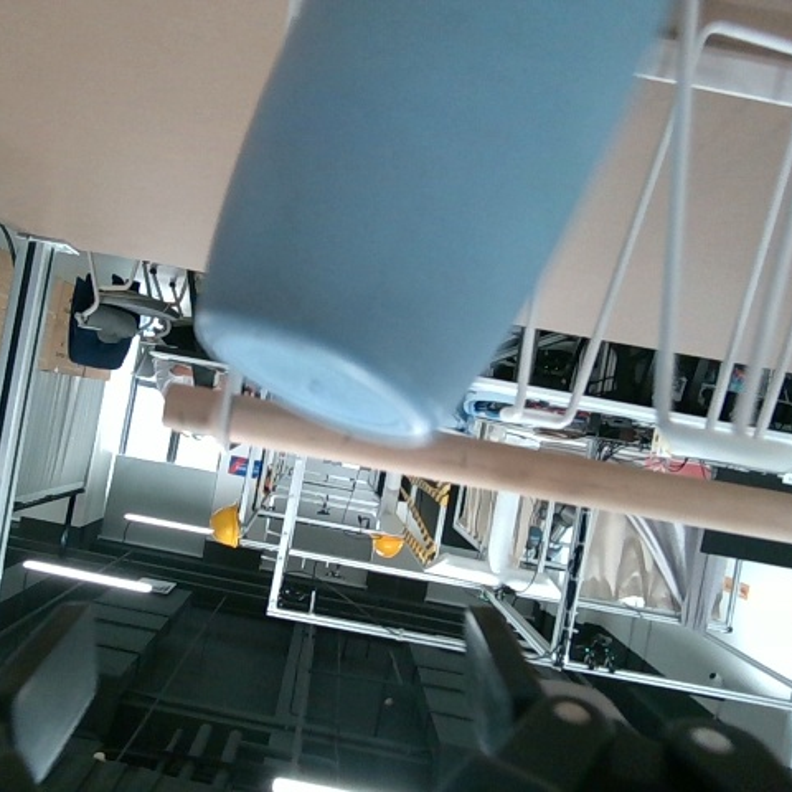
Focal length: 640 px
Which way to the pale wooden rod at (512, 464) from the tool tip, left or right? Tell me briefly.
Should be right.

For the gripper to line up with the pale wooden rod at (512, 464), what vertical move in the gripper's own frame is needed? Tell me briefly.
About 4.4 centimeters up.

Give the lateral move that would center the gripper on the light-blue plastic cup at (423, 198). Tell me briefly.
Roughly 2.8 centimeters right for the light-blue plastic cup at (423, 198).

How far does the arm still need to advance before the fingertips are even with the pale wooden rod at (512, 464)? Tell me briefly.
The pale wooden rod at (512, 464): 1.6 centimeters.

Which direction, up or down in its own view, must the hand go to point right at the light-blue plastic cup at (423, 198)? Answer in a sentence.
The answer is up.

